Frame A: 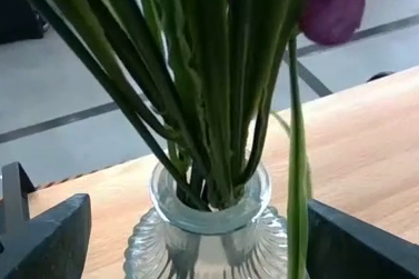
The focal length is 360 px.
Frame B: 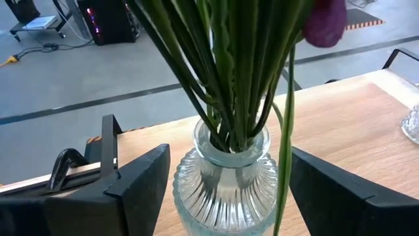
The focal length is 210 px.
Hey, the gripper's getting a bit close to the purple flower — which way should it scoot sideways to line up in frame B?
right
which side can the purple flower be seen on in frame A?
right
